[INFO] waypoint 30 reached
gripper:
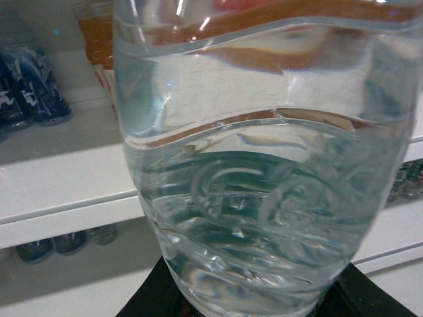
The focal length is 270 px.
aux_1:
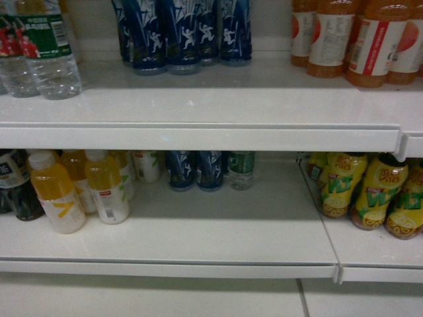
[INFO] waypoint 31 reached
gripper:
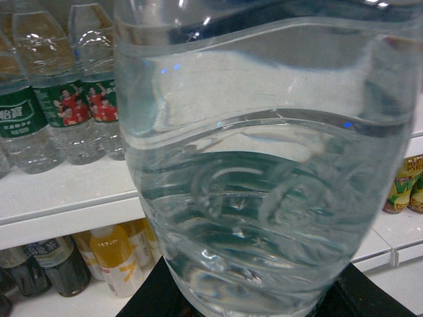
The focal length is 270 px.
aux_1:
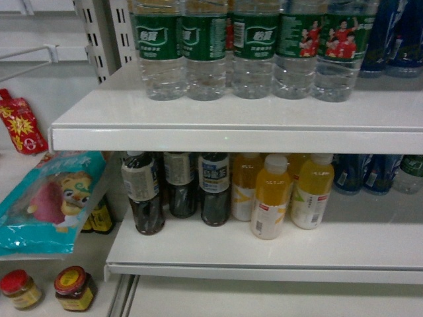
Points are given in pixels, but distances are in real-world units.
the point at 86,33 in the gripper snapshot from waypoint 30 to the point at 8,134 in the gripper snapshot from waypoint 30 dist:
25.0 cm
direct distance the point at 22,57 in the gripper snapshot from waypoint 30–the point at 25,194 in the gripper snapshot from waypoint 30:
26.1 cm
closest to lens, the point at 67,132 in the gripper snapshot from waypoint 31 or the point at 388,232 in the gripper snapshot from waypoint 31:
the point at 67,132 in the gripper snapshot from waypoint 31
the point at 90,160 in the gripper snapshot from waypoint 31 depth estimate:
39.8 cm
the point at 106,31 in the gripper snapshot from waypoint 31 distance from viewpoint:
32.0 cm
